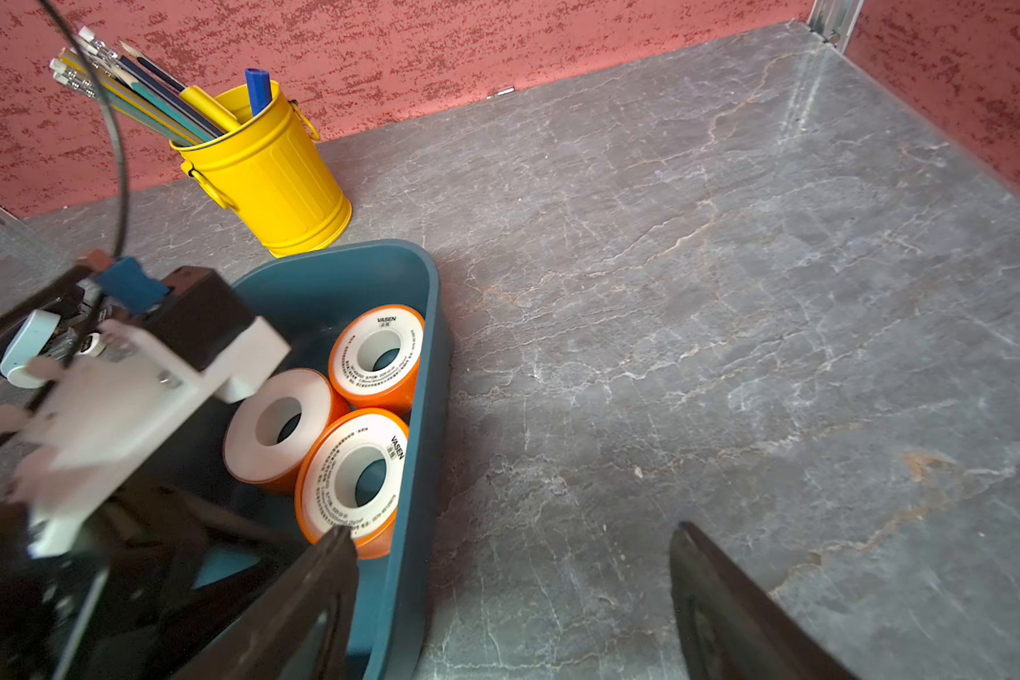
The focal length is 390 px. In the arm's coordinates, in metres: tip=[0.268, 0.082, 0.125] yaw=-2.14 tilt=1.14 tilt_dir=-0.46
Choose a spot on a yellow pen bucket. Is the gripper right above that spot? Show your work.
Yellow pen bucket: pixel (271, 179)
Spot straight below the gripper: (564, 599)
Gap right in the image ~ -0.209 m
Gap up in the image ~ 0.269 m
Image right, in the arm's axes = (cos(yaw), sin(yaw)) = (cos(-2.14), sin(-2.14)) = (-0.539, -0.842)
Image up, in the arm's axes = (-sin(yaw), cos(yaw)) = (0.842, -0.539)
Move = gap right * image right + gap up * image up = -0.209 * (-0.539, -0.842) + 0.269 * (0.842, -0.539) = (0.339, 0.031) m
Goal = tip + move = (0.268, 0.082) + (0.339, 0.031) = (0.607, 0.113) m
Distance to move = sqrt(0.339**2 + 0.031**2) = 0.340 m
Lined up (within 0.02 m)? 0.340 >= 0.02, so no
